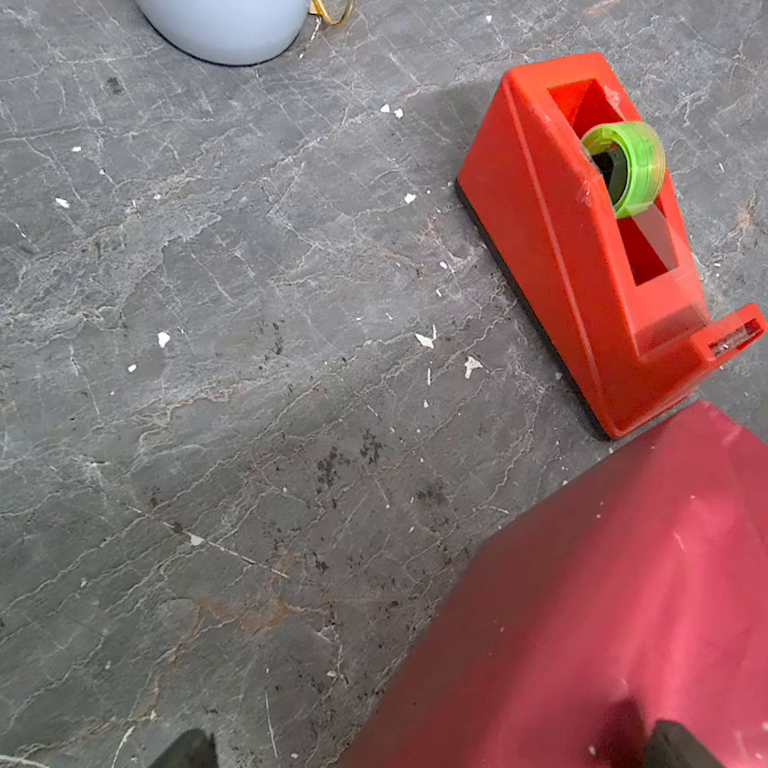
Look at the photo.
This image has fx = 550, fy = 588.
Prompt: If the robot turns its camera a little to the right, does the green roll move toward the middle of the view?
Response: Yes.

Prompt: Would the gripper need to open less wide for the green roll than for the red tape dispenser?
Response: Yes.

